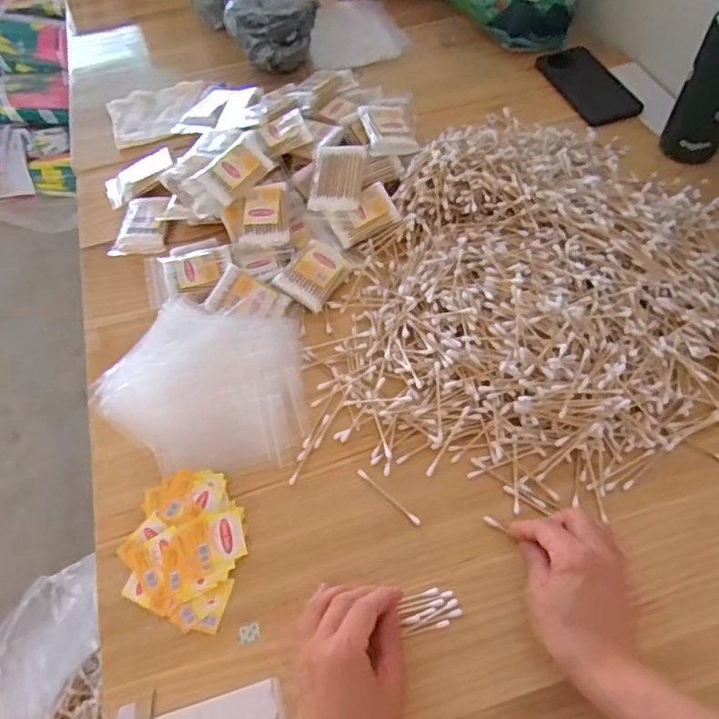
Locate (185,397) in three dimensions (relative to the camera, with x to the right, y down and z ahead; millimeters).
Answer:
(-156, 34, 528)

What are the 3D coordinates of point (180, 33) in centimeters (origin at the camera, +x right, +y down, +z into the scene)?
(-35.1, -64.0, 115.6)

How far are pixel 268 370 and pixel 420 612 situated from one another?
24.2 cm

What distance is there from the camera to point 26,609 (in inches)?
28.80

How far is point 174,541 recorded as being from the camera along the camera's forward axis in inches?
18.89

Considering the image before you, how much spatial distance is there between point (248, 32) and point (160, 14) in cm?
45.2

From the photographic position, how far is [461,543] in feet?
1.54

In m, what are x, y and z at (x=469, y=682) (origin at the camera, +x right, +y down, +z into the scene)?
(0.078, 0.228, 0.417)

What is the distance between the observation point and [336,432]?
1.740ft

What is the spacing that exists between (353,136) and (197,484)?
430mm

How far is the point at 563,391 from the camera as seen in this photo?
19.72 inches

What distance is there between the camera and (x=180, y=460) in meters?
0.52

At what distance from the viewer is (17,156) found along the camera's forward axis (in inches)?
57.90

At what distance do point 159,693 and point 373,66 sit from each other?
2.629ft

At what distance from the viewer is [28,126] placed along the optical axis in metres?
1.52

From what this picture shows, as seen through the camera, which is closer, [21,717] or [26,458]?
[21,717]

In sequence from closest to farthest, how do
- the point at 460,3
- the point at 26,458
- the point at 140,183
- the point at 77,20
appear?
the point at 140,183
the point at 460,3
the point at 77,20
the point at 26,458

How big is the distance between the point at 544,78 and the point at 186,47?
0.75 meters

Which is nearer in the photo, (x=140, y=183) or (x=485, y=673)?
(x=485, y=673)

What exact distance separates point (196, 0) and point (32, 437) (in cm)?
88.6

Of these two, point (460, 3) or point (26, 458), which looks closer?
point (460, 3)

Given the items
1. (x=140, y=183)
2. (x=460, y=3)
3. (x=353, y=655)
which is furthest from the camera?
(x=460, y=3)

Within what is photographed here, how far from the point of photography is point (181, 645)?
45.0cm
